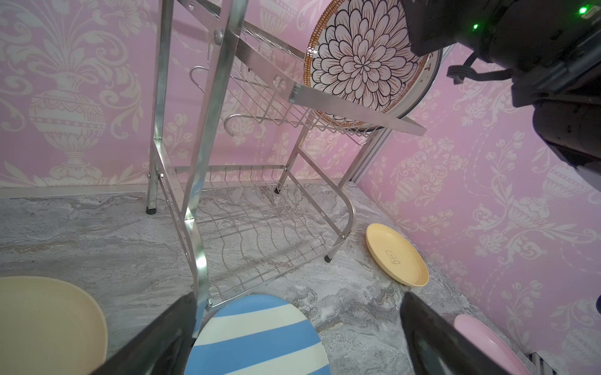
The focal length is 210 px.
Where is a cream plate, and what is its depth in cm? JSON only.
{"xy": [397, 257], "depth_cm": 63.4}
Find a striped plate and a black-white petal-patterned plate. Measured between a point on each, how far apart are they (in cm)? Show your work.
Striped plate: pixel (259, 336), depth ≈ 31.7 cm
Black-white petal-patterned plate: pixel (362, 64), depth ≈ 34.6 cm
Difference in the image plane ≈ 43.1 cm
Depth difference = 34.6 - 31.7 = 2.9 cm
Straight-line distance = √(difference in the image plane² + depth difference²) = √(43.1² + 2.9²) = 43.2 cm
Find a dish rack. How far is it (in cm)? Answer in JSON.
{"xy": [236, 203], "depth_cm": 51.1}
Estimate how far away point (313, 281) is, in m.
0.439
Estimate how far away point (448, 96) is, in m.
0.718
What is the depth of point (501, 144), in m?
0.627
